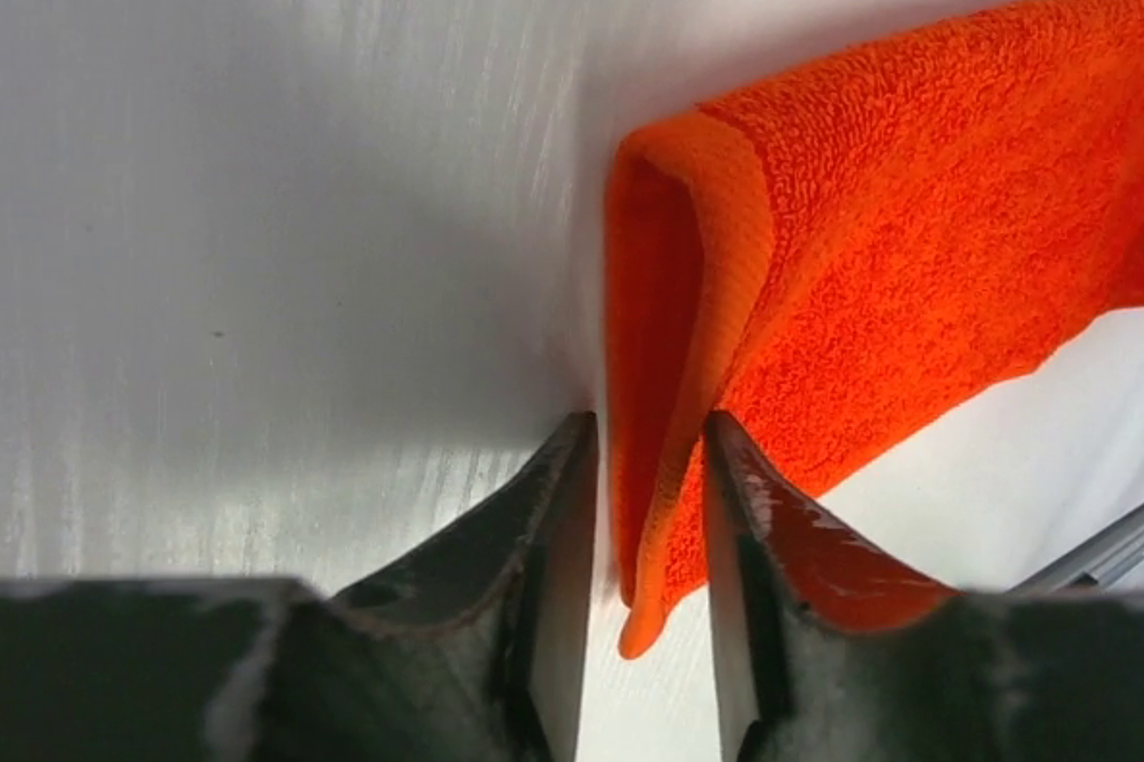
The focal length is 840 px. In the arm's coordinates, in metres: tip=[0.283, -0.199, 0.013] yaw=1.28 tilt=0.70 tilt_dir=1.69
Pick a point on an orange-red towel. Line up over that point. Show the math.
Orange-red towel: pixel (886, 220)
Going straight down, the gripper lands at: (646, 424)
Error right in the image ≈ 0.051 m
Error up in the image ≈ 0.027 m
Image right, in the arm's axes = (cos(yaw), sin(yaw)) = (cos(1.28), sin(1.28)) = (0.287, 0.958)
Image up, in the arm's axes = (-sin(yaw), cos(yaw)) = (-0.958, 0.287)
Move = error right × image right + error up × image up = 0.051 × (0.287, 0.958) + 0.027 × (-0.958, 0.287) = (-0.011, 0.057) m
Goal = tip + move = (0.283, -0.199) + (-0.011, 0.057) = (0.272, -0.142) m
Length of the move = √((-0.011)² + 0.057²) = 0.058 m
Lined up before moving (within 0.02 m)? 0.058 ≥ 0.02, so no
